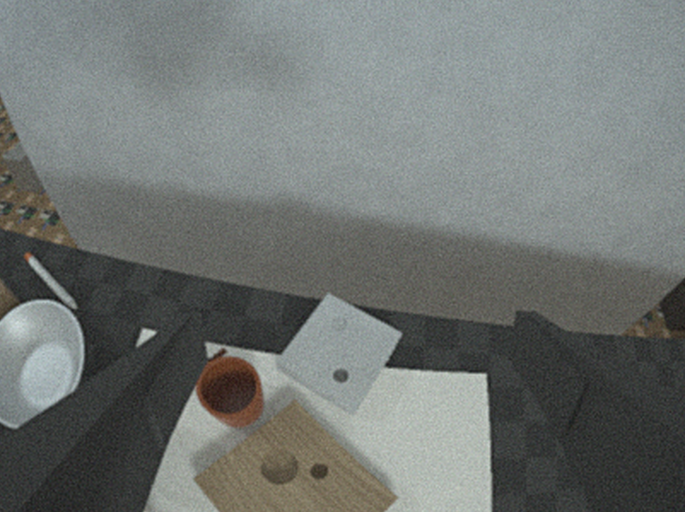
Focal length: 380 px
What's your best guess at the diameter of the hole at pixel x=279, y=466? 3.2 cm
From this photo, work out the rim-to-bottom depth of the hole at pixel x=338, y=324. 0.4 cm
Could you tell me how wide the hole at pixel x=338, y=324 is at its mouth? 1.6 cm
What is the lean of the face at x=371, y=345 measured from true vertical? 90°
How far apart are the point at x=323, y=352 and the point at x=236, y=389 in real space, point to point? 9.0 cm
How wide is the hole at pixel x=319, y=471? 1.5 cm
